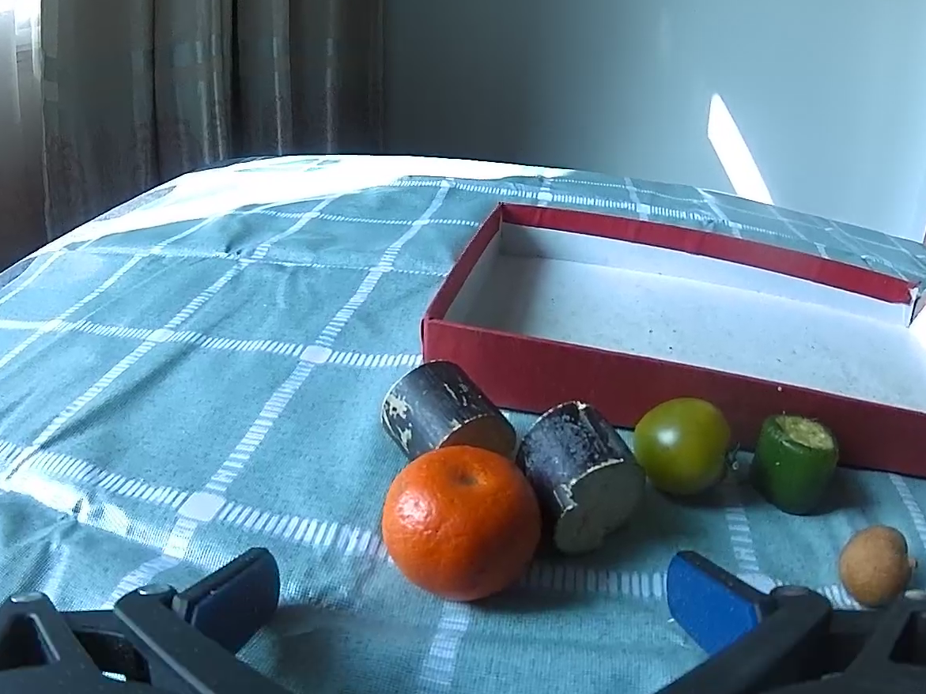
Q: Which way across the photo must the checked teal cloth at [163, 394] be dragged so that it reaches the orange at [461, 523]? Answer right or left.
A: right
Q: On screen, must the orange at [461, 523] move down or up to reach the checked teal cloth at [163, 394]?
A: up
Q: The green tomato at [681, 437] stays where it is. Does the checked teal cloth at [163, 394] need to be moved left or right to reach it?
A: right
